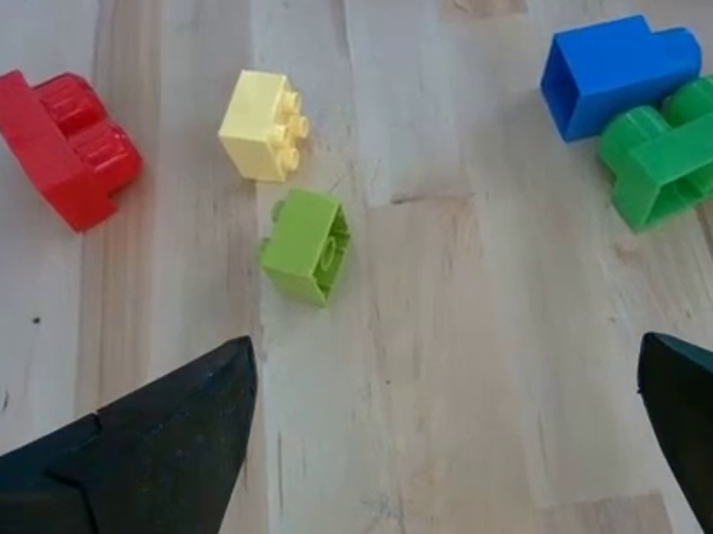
depth from camera for the red brick at (56,146)
I need it in centimeters. No need to be exact. Answer in a sentence.
The red brick at (56,146) is at a depth of 23 centimetres.
depth from camera for the light green brick at (307,241)
I need it in centimeters. No need to be exact. Answer in a sentence.
The light green brick at (307,241) is at a depth of 20 centimetres.
depth from camera for point (618,482)
I need it in centimeters. No need to be exact. Answer in a sentence.
Point (618,482) is at a depth of 18 centimetres.
depth from camera for point (458,84)
I need it in centimeters. No need to be exact. Answer in a sentence.
Point (458,84) is at a depth of 25 centimetres.
depth from camera for point (14,207)
I need it in centimeters. No need to be exact. Answer in a sentence.
Point (14,207) is at a depth of 26 centimetres.
depth from camera for the blue brick at (620,71)
I need it in centimeters. No need to be exact. Answer in a sentence.
The blue brick at (620,71) is at a depth of 21 centimetres.
Point (368,42) or point (304,200), farther from camera? Answer in a sentence.
Of point (368,42) and point (304,200), the one farther from the camera is point (368,42).
